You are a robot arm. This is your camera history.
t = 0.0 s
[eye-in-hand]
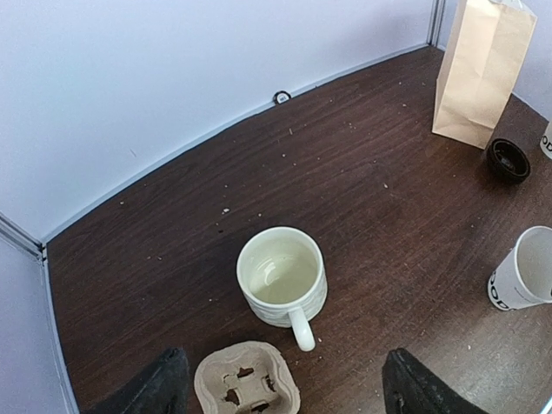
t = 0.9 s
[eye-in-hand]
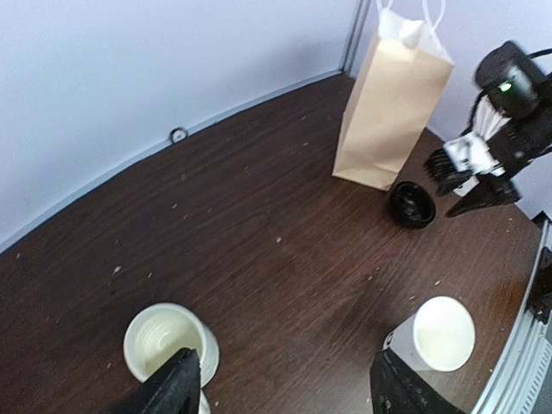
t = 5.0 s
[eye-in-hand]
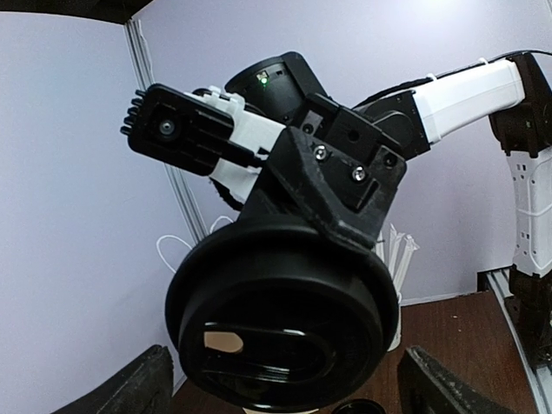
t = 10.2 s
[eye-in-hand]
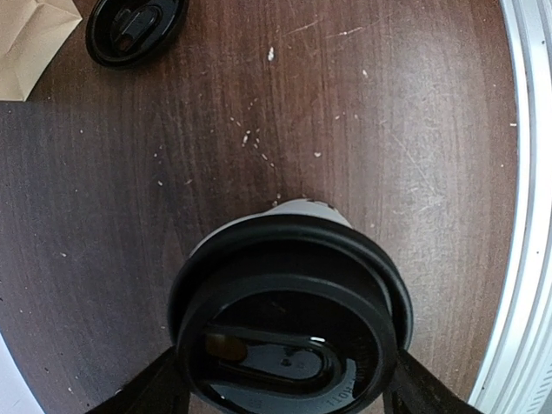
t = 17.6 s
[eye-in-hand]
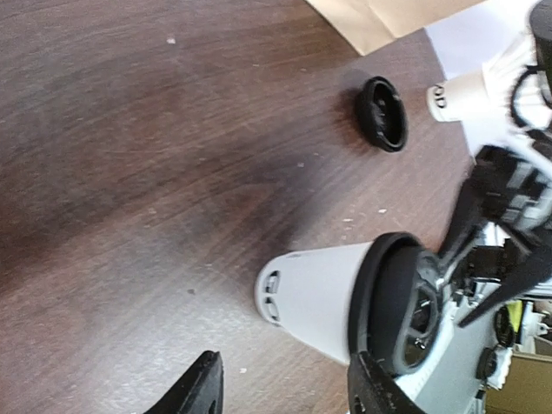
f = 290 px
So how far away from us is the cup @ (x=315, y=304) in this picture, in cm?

The cup @ (x=315, y=304) sits about 15.3 cm away.

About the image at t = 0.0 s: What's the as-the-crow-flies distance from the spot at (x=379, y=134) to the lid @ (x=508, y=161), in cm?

Looks like 25.4 cm.

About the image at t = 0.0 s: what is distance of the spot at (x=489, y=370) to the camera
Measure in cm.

The depth is 26.0 cm.

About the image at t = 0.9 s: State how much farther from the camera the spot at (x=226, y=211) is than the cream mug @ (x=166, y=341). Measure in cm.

Roughly 14.1 cm.

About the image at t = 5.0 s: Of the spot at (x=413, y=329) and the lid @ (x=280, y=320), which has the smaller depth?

It looks like the lid @ (x=280, y=320) is nearer.

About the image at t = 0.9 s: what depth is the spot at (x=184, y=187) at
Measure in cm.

The depth is 48.5 cm.

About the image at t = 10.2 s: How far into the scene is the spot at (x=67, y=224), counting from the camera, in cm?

I'd say 23.8 cm.

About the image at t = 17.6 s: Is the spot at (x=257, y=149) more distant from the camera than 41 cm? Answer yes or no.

no

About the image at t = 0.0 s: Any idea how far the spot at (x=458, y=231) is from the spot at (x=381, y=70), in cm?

Estimated: 44.0 cm.

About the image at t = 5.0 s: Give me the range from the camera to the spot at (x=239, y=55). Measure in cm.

64.5 cm or so.

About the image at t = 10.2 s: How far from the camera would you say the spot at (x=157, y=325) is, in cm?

Close to 24.2 cm.

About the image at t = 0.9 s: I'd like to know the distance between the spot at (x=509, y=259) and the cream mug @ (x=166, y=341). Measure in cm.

Just about 63.3 cm.

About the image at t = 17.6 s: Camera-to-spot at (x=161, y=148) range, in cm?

The camera is 18.9 cm from the spot at (x=161, y=148).

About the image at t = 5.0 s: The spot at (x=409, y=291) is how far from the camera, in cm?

Estimated at 66.7 cm.

